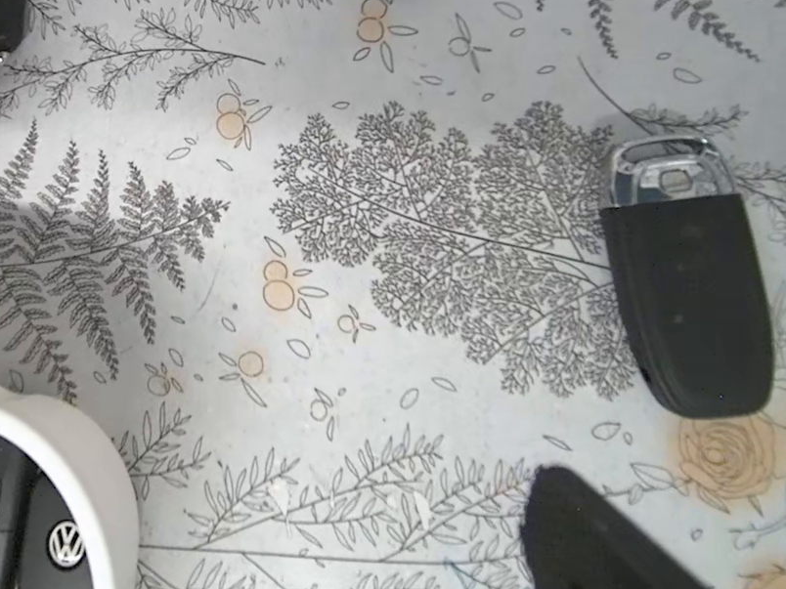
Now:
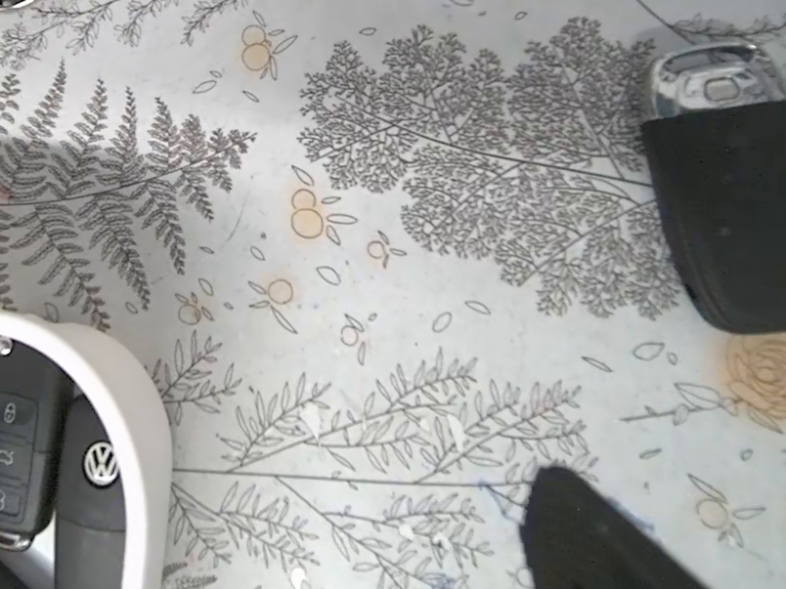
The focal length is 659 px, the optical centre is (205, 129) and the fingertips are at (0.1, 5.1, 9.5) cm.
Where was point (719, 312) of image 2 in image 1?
[671, 394]
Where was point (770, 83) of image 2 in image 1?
[720, 176]
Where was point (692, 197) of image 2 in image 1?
[648, 285]
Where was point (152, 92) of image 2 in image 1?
[125, 156]
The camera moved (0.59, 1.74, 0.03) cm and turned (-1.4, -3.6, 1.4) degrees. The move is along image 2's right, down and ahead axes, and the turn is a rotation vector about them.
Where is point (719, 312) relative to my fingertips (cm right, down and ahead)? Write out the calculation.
In image 1: (671, 394)
Lens distortion: small
Without the rotation = (671, 394) rotated by (1.4, 3.6, -1.4) degrees = (738, 375)
Shift in y = 375 - 312 = 63 px
Pixels from centre = 375 - 129 = 246 px
Depth = (focal length * move down - pixels from centre * move ahead) / shift = (659 * 1.74 - 246 * 0.03) / 63 = (1146.66 - 7.38) / 63 = 1139.28 / 63 = 18.1 cm
Right of the camera ~ 14.2 cm
Down from the camera ~ 4.7 cm
From the fingertips = (right, down, depth) - fingertips = (14.2, 4.7, 18.1) - (0.1, 5.1, 9.5) = (14.1, -0.4, 8.6) cm
Between the fingers? no
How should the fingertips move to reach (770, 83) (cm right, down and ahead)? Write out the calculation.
In image 1: (720, 176)
Lens distortion: small, but non-square pixels can throw off triangulation
Depth ~ 19.4 cm
Right of the camera = (x - centre x) * depth / focal length = (770 - 205) * 19.4 / 659 = 16.6 cm
Down from the camera = (y - centre y) * depth / focal length = (83 - 129) * 19.4 / 659 = -1.4 cm
From the fingertips = (right, down, depth) - fingertips = (16.6, -1.4, 19.4) - (0.1, 5.1, 9.5) = (16.5, -6.5, 9.9) cm
Between the fingers? no
